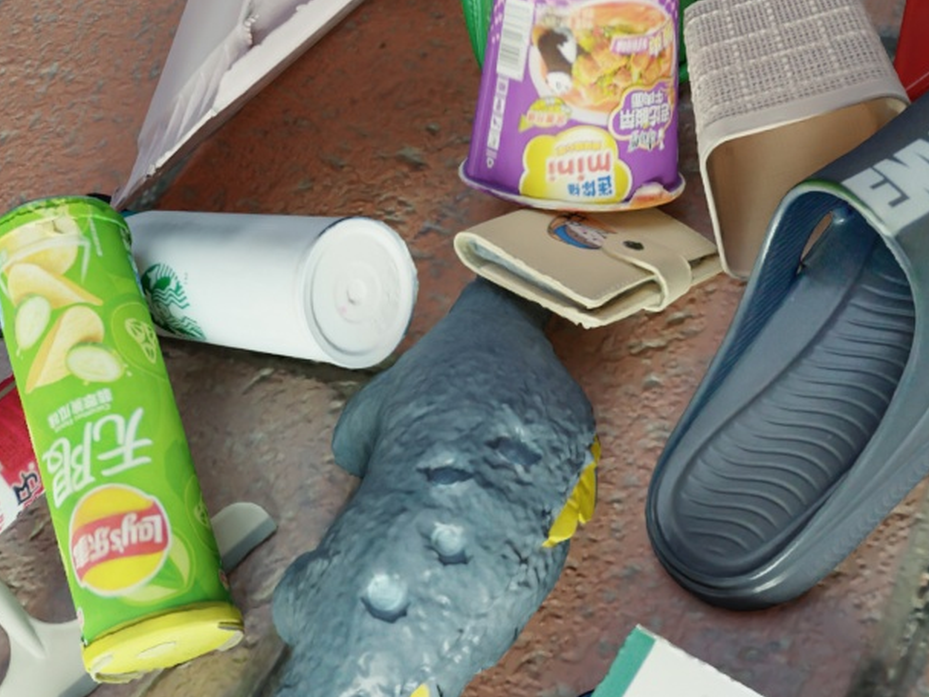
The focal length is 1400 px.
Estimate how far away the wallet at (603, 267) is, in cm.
64.6
